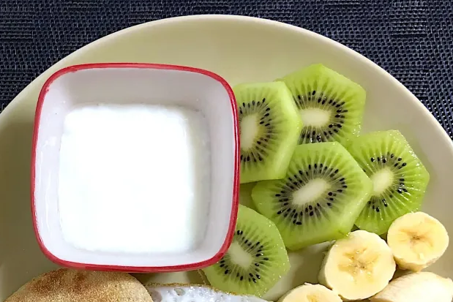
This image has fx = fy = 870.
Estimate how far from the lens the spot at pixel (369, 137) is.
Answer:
40.7 centimeters
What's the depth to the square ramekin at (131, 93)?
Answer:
38.8 centimeters
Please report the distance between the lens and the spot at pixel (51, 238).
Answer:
38.2 centimeters
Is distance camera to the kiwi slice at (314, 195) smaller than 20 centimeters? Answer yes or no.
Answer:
no
